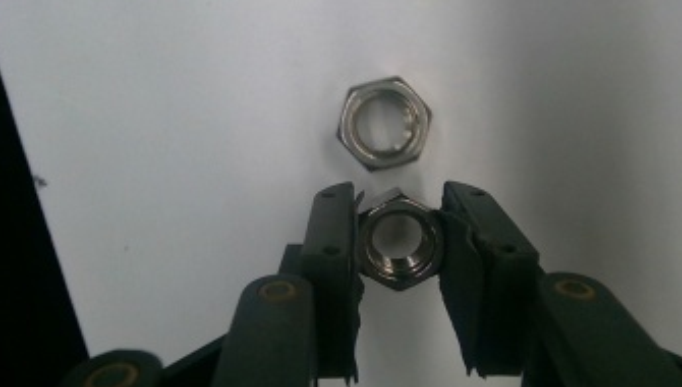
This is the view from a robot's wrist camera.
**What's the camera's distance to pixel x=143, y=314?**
12.3 centimetres

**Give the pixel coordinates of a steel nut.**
x=398, y=241

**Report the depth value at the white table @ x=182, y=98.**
11.5 centimetres

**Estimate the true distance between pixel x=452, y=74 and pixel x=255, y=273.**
7.4 centimetres

